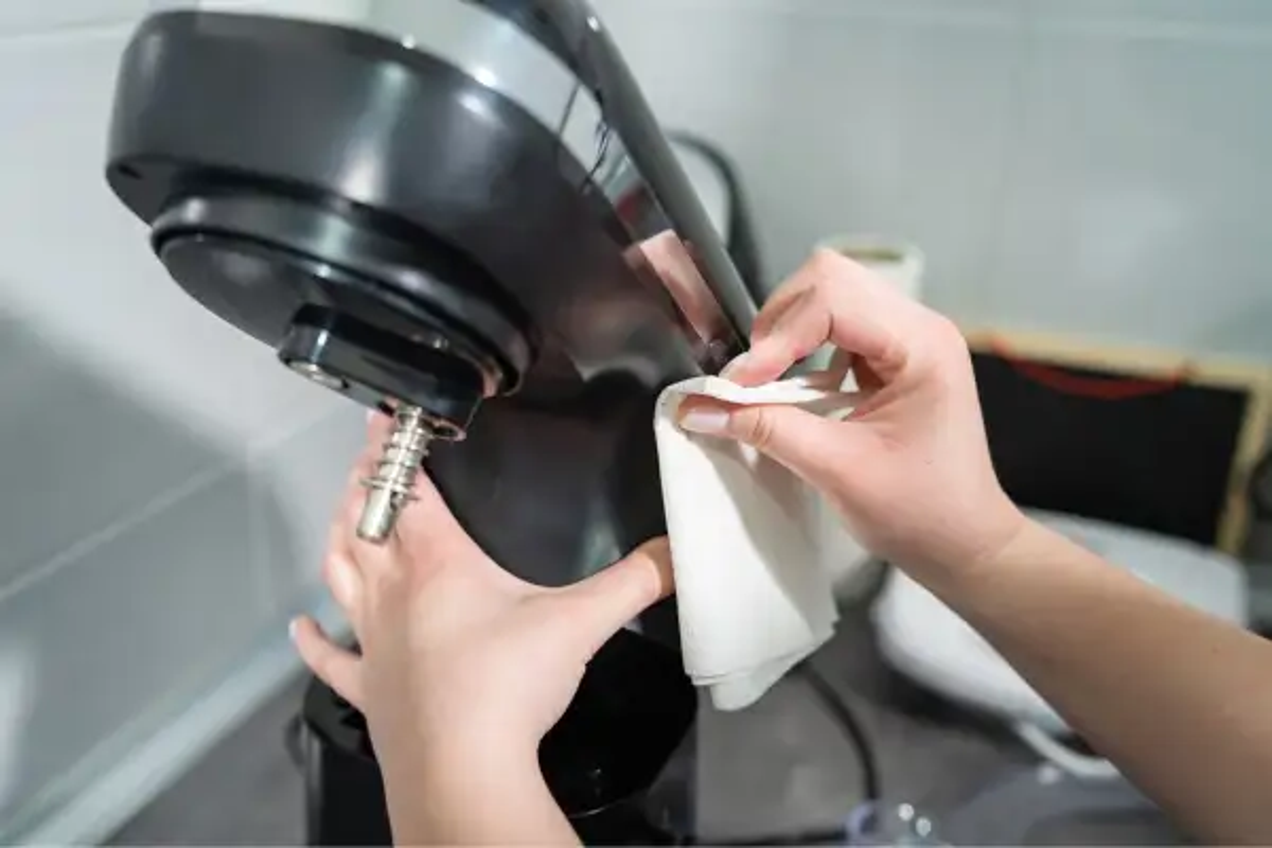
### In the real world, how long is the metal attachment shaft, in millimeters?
59 mm

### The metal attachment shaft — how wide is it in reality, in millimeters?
17 mm

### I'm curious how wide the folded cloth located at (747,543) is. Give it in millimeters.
84 mm

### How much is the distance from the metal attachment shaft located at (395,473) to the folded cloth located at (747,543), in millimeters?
191 mm

